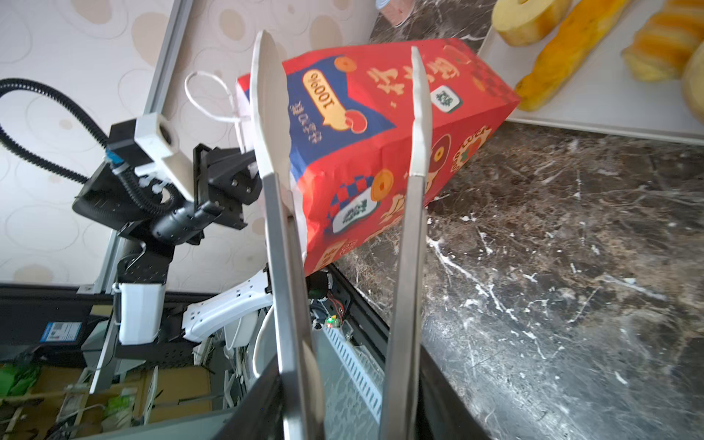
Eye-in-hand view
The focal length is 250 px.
wrist-cam vertical offset from the gripper axis to the bright yellow loaf at <592, 17>:
0.153 m up
the bright yellow loaf at <592, 17> sideways correction:
0.278 m to the right
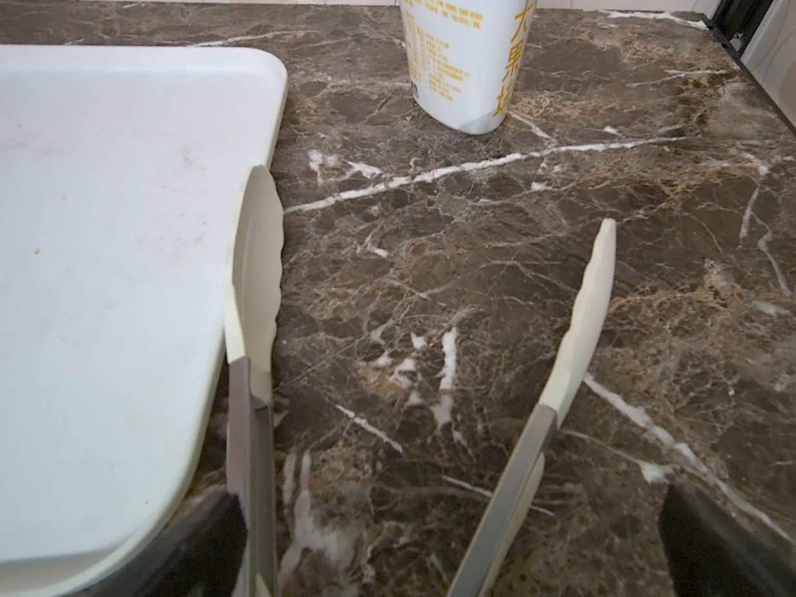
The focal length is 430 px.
wrist-cam vertical offset from the gripper axis to the white tray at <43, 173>:
0.026 m up
the white tray sideways correction:
0.207 m to the left
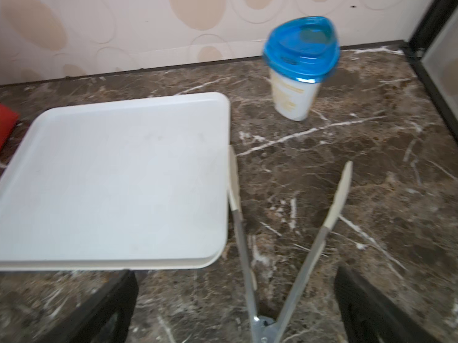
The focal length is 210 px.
the white tray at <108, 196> sideways correction:
0.189 m to the left
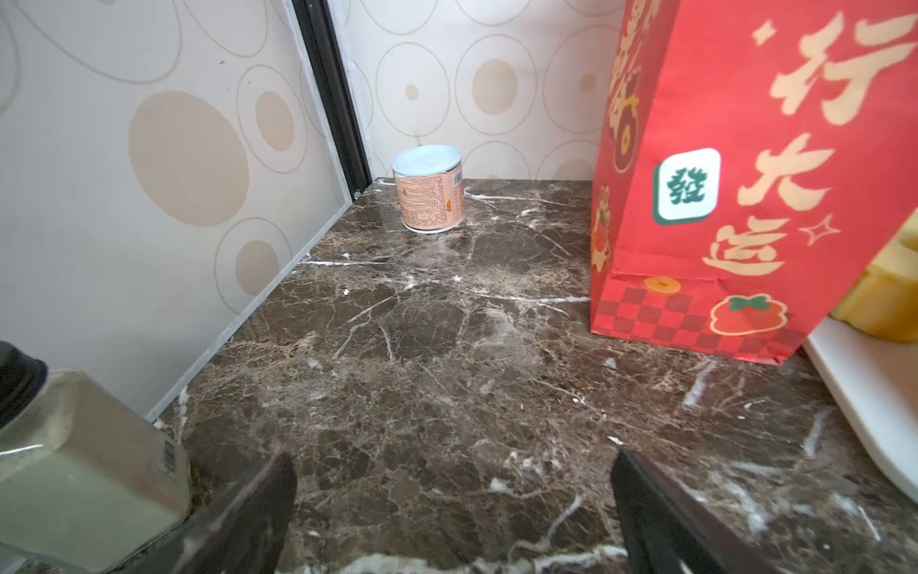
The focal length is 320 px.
the red paper bag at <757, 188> sideways correction:
0.139 m to the right
